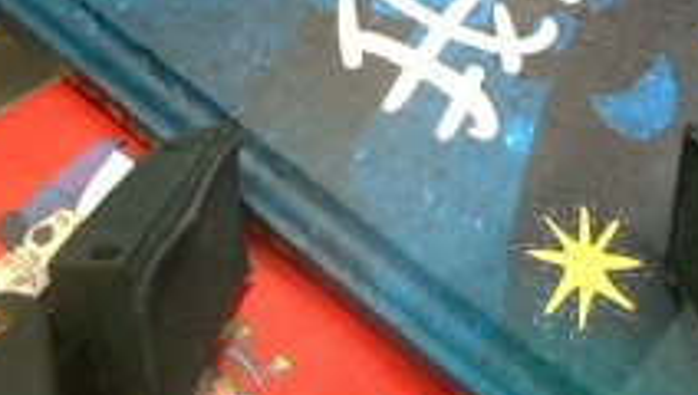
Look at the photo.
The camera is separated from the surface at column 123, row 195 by 3.1 inches.
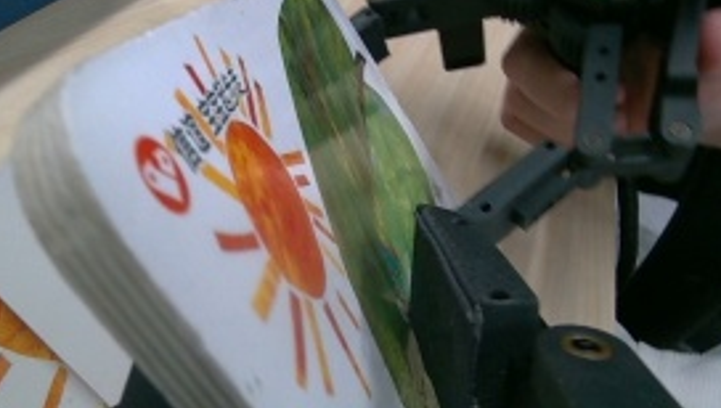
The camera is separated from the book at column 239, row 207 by 2.7 inches.
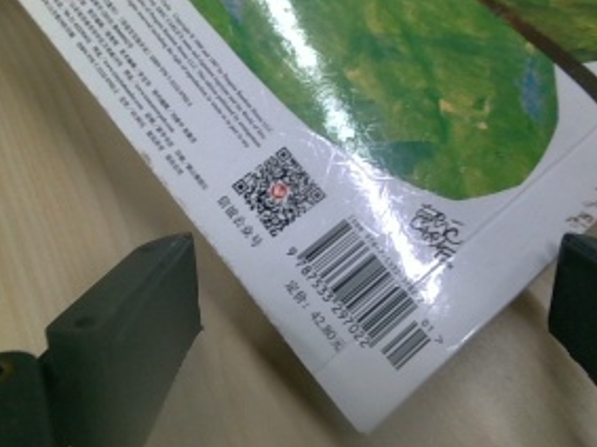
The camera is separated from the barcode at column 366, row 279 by 3.7 inches.
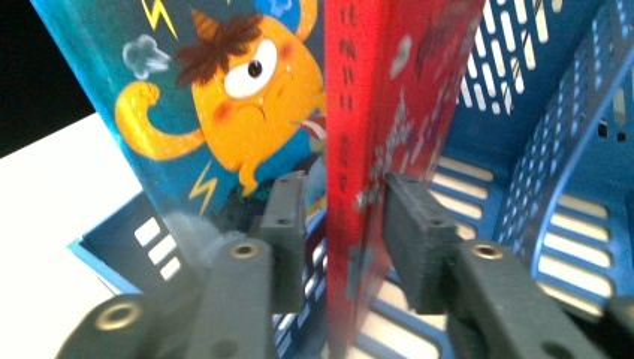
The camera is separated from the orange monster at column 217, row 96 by 6.1 inches.
